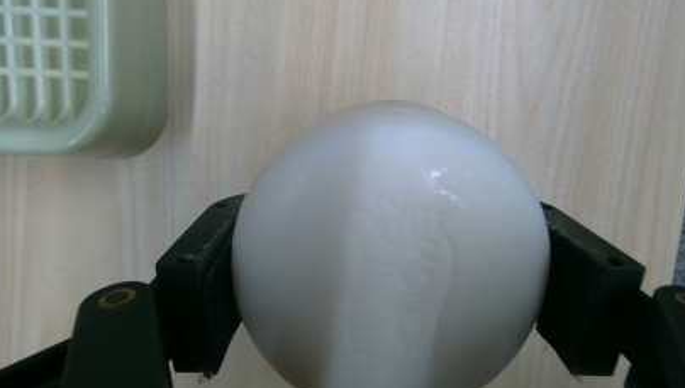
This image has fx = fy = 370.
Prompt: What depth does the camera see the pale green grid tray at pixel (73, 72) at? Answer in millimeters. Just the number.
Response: 123

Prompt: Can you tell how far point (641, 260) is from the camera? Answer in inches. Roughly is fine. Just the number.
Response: 6

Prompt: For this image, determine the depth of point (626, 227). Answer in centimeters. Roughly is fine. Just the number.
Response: 15

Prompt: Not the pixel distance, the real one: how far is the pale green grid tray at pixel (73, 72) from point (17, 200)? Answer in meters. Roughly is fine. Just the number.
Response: 0.06

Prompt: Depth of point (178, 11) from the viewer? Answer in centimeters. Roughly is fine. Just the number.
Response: 14

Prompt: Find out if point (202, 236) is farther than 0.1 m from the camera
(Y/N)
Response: N

